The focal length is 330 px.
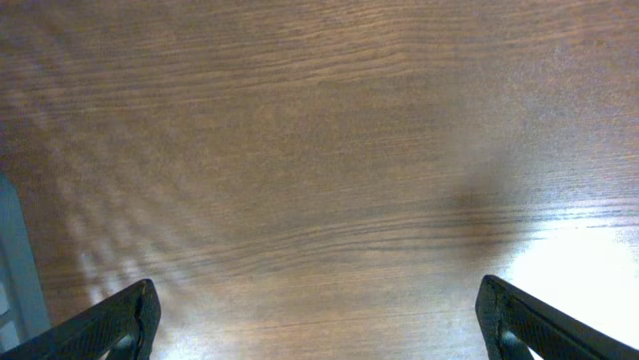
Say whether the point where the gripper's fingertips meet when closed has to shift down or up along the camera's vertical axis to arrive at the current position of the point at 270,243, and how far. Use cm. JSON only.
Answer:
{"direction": "down", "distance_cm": 2.7}

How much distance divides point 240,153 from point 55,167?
17.7 centimetres

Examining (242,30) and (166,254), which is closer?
(242,30)

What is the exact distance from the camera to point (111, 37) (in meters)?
0.279

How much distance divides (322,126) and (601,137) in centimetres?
25.1

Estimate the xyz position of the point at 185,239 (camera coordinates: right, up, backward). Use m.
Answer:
(-0.132, -0.057, -0.315)

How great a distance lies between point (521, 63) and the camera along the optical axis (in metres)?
0.277

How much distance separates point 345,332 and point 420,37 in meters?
0.290

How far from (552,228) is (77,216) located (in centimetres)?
45.8

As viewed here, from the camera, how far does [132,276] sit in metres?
0.323

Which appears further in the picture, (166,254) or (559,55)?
(166,254)

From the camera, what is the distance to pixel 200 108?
0.290m

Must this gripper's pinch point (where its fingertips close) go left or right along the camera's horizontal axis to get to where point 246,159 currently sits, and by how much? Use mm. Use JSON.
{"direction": "left", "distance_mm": 68}

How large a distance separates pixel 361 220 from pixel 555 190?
182mm

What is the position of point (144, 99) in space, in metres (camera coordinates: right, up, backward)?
(-0.159, 0.073, -0.289)

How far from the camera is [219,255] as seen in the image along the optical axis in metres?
0.317

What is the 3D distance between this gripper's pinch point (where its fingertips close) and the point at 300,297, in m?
0.245

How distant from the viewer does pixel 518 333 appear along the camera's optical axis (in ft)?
0.255

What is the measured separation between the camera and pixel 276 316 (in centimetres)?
33.0

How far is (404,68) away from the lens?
28.0cm

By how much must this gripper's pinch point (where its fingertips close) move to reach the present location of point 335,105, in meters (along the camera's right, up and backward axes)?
(0.014, 0.100, -0.192)

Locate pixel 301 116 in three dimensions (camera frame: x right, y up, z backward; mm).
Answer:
(-18, 57, -290)

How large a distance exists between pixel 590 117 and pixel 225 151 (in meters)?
0.329

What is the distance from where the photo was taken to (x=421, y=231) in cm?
30.9
